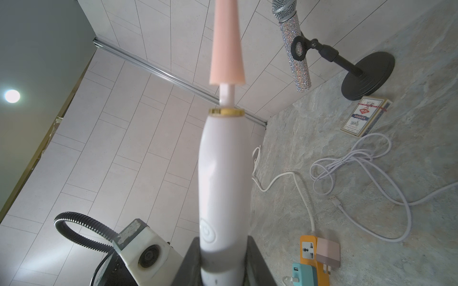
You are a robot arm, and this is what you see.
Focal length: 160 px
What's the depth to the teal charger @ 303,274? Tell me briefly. Roughly 331 mm.
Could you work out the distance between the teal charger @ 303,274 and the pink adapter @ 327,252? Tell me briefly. Close to 67 mm.
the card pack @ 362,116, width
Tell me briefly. Maybe 57 mm.
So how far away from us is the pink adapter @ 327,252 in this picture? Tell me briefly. It's roughly 338 mm from the lens.
